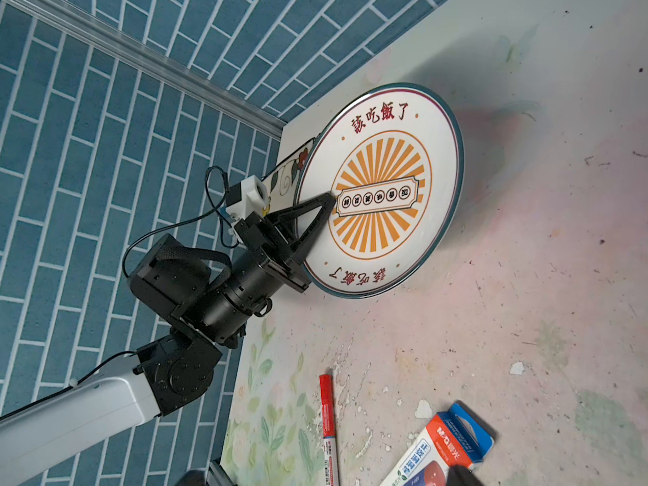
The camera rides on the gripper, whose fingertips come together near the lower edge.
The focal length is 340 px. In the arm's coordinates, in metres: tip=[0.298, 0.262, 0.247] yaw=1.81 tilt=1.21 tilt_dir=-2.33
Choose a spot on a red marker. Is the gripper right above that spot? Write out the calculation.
Red marker: at (324, 379)
Going straight down, the gripper lands at: (619, 469)
Offset right in the image ≈ -0.294 m
Offset up in the image ≈ 0.100 m
Image right, in the arm's axes = (cos(yaw), sin(yaw)) = (cos(1.81), sin(1.81)) = (-0.237, 0.972)
Image up, in the arm's axes = (-sin(yaw), cos(yaw)) = (-0.972, -0.237)
Move = offset right × image right + offset up × image up = -0.294 × (-0.237, 0.972) + 0.100 × (-0.972, -0.237) = (-0.028, -0.309) m
New position = tip + move = (0.298, 0.262) + (-0.028, -0.309) = (0.270, -0.047) m
Length of the move = √((-0.028)² + (-0.309)²) = 0.310 m
Lined up (within 0.02 m)? 0.310 ≥ 0.02, so no
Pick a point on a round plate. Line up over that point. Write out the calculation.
Round plate: at (388, 155)
Going straight down, the gripper lands at: (619, 469)
Offset right in the image ≈ -0.080 m
Offset up in the image ≈ 0.260 m
Image right, in the arm's axes = (cos(yaw), sin(yaw)) = (cos(1.81), sin(1.81)) = (-0.237, 0.972)
Image up, in the arm's axes = (-sin(yaw), cos(yaw)) = (-0.972, -0.237)
Move = offset right × image right + offset up × image up = -0.080 × (-0.237, 0.972) + 0.260 × (-0.972, -0.237) = (-0.234, -0.139) m
New position = tip + move = (0.298, 0.262) + (-0.234, -0.139) = (0.064, 0.123) m
Length of the move = √((-0.234)² + (-0.139)²) = 0.272 m
Lined up to begin with (within 0.02 m)? 0.272 ≥ 0.02, so no
